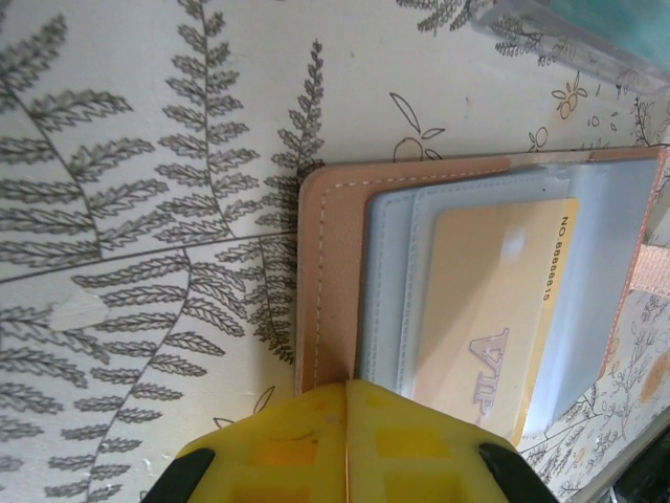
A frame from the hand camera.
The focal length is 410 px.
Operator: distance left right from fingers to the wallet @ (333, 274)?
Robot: left: 0.3 centimetres
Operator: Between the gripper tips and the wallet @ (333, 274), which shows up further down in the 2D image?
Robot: the gripper tips
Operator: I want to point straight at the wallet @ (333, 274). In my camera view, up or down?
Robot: up
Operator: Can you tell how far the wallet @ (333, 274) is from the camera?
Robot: 8.0 centimetres
